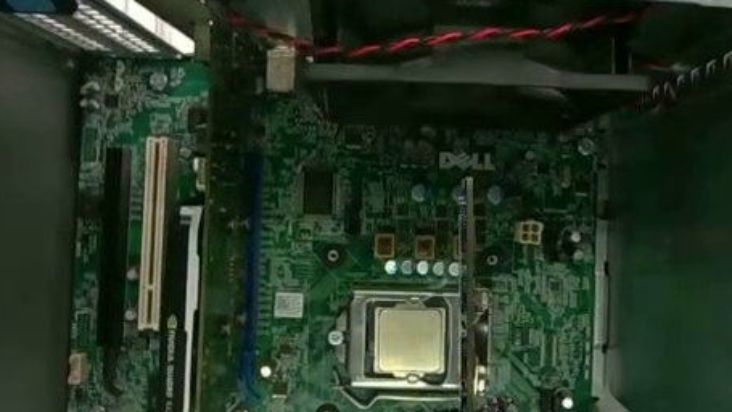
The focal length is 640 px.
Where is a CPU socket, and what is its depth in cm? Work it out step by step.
Location: (403, 346)
Opposite edges: (399, 292), (399, 391)
Size in pixels = 391 - 292 = 99 px
True size: about 4.6 cm
Depth = focal length * true size / size in pixels = 640 * 4.6 / 99 = 29.7 cm
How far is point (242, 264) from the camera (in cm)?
27.3
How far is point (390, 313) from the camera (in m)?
0.295
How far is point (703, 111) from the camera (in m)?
0.219
